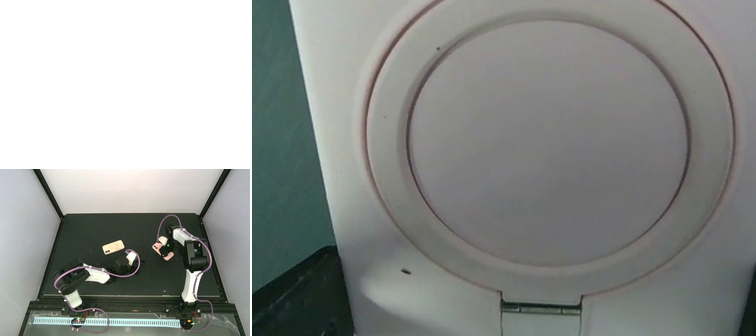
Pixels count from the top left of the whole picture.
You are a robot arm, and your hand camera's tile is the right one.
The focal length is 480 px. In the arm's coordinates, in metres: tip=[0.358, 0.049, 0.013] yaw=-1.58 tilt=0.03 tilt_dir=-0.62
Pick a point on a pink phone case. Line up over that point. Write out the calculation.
Pink phone case: at (545, 52)
Spot straight below the gripper: (541, 269)
Offset right in the image ≈ 0.001 m
Offset up in the image ≈ 0.048 m
Image right, in the arm's axes = (cos(yaw), sin(yaw)) = (cos(-1.58), sin(-1.58)) = (-0.009, -1.000)
Image up, in the arm's axes = (-sin(yaw), cos(yaw)) = (1.000, -0.009)
Move = offset right * image right + offset up * image up = 0.001 * (-0.009, -1.000) + 0.048 * (1.000, -0.009) = (0.048, -0.001) m
Goal = tip + move = (0.358, 0.049) + (0.048, -0.001) = (0.406, 0.048) m
Distance to move = sqrt(0.048^2 + (-0.001)^2) = 0.048 m
Already lined up (within 0.02 m)? 0.048 >= 0.02, so no
